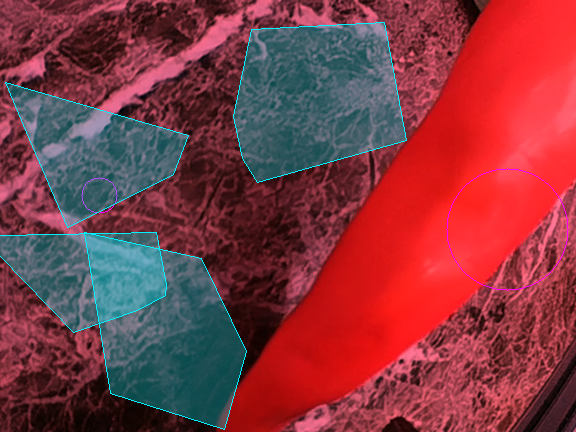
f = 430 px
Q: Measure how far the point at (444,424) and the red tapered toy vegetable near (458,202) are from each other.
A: The direct distance between the point at (444,424) and the red tapered toy vegetable near (458,202) works out to 117 mm.
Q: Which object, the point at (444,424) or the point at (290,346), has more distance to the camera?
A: In this photo, of the point at (444,424) and the point at (290,346), the more distant one is the point at (444,424).
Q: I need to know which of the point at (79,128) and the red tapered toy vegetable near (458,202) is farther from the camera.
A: Of the two, the point at (79,128) and the red tapered toy vegetable near (458,202), the farther is the point at (79,128).
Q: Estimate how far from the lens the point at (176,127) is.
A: Looking through the camera, the point at (176,127) is about 117 mm away.
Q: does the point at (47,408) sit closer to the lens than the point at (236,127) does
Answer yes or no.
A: Yes
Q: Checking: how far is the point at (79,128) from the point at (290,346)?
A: The 3D distance between the point at (79,128) and the point at (290,346) comes to 78 mm.
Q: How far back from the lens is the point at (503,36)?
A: The distance between the camera and the point at (503,36) comes out to 76 mm.
